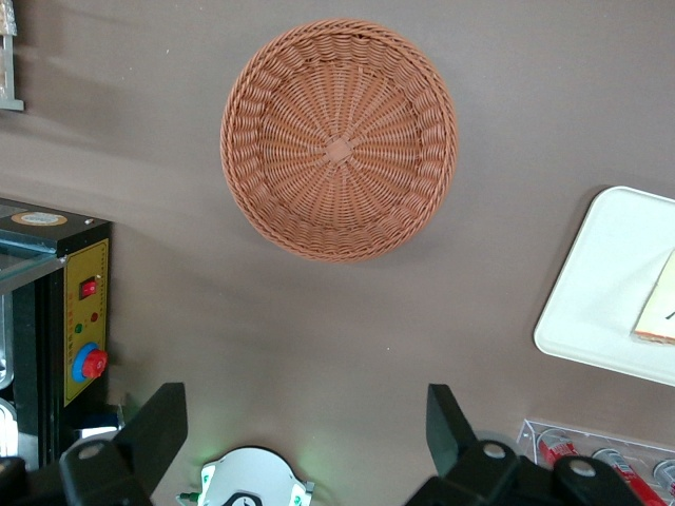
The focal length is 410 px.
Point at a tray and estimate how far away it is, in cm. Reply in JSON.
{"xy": [606, 295], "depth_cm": 60.3}
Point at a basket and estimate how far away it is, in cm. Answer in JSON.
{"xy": [340, 139], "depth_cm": 54.3}
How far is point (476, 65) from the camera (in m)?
0.52
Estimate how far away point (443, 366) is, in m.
0.65
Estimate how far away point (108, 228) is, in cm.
59.4
